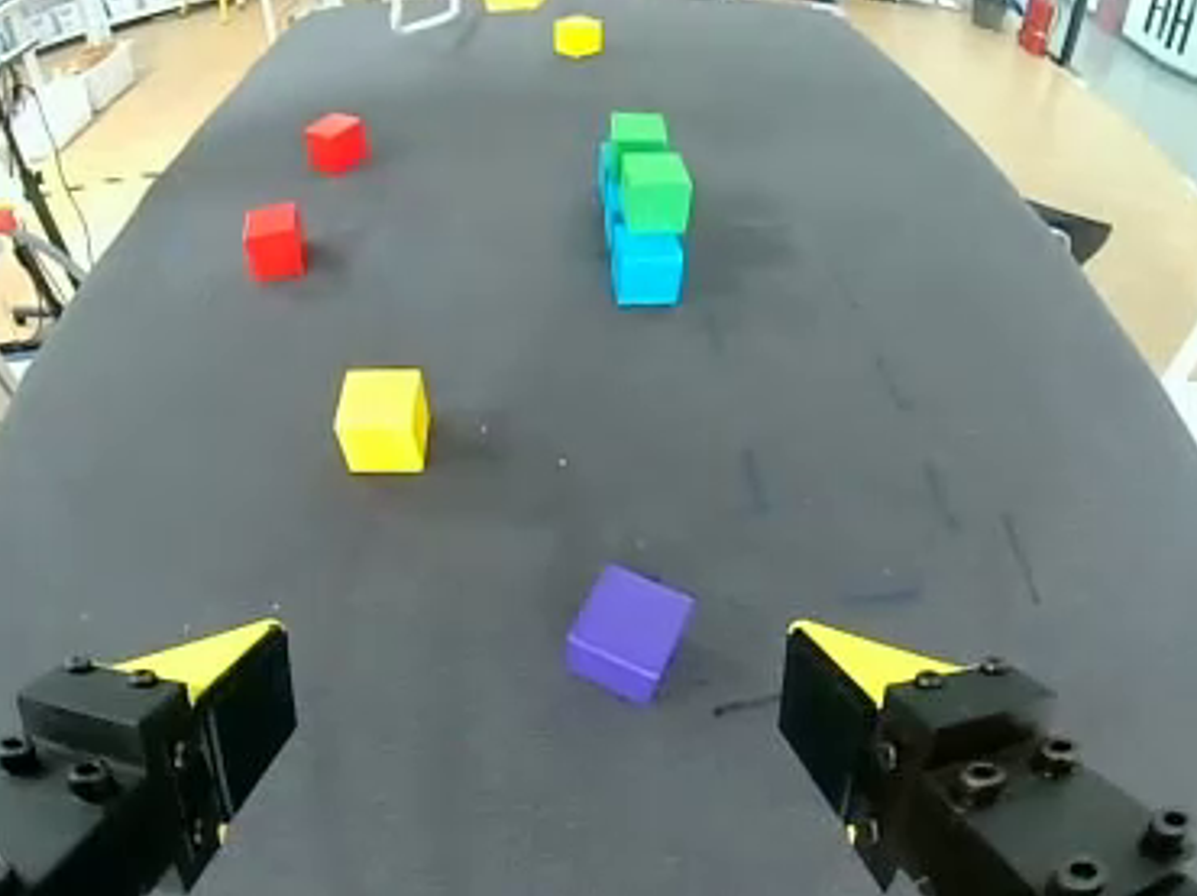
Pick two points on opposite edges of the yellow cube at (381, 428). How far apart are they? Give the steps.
True size ≈ 4.0 cm
Endpoints: (381, 370), (381, 470)
Apparent size = 470 - 370 = 100 px
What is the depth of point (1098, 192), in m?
2.071
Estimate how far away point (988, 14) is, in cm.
356.1
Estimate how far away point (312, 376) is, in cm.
30.6
